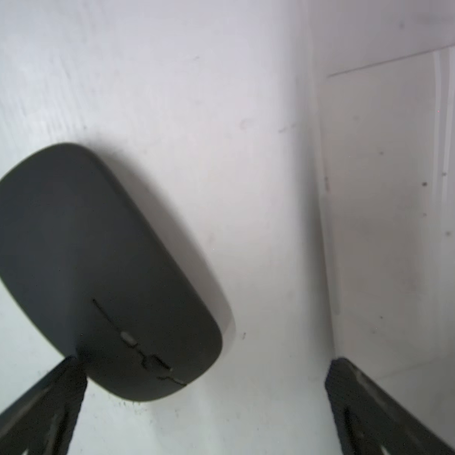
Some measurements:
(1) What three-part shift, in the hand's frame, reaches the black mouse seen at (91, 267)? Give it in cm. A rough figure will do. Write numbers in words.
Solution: Left by four centimetres, up by four centimetres and forward by one centimetre.
